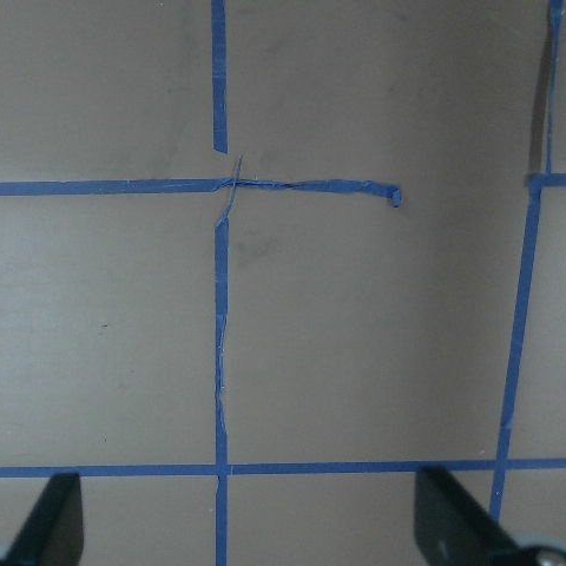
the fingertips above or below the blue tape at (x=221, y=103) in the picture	below
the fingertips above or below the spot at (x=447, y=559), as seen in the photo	above
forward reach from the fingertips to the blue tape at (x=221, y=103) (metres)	0.254
